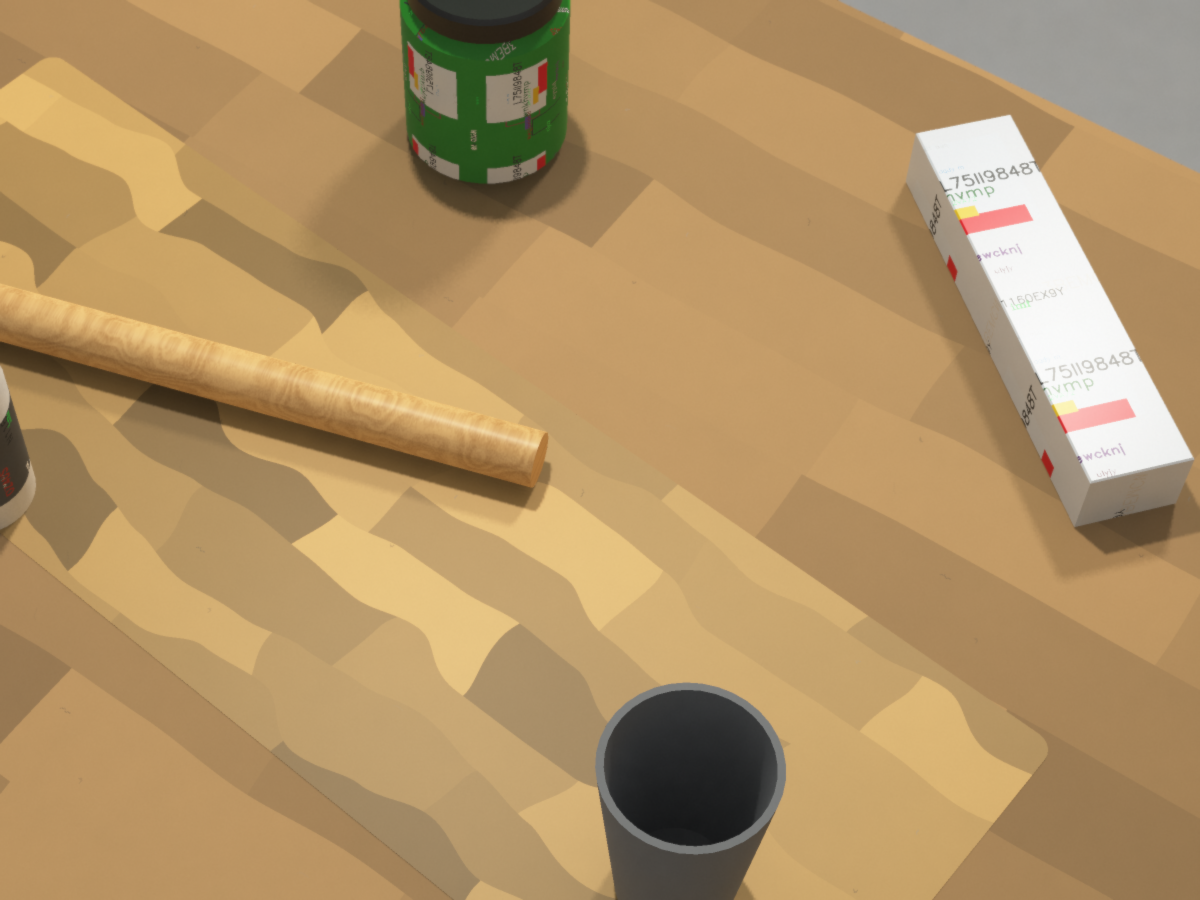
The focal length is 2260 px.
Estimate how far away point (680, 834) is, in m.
0.878
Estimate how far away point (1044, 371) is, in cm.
97.7
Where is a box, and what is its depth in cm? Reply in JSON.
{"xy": [1047, 322], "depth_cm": 99.3}
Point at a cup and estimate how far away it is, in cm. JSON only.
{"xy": [686, 791], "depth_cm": 86.0}
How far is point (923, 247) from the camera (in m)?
1.061
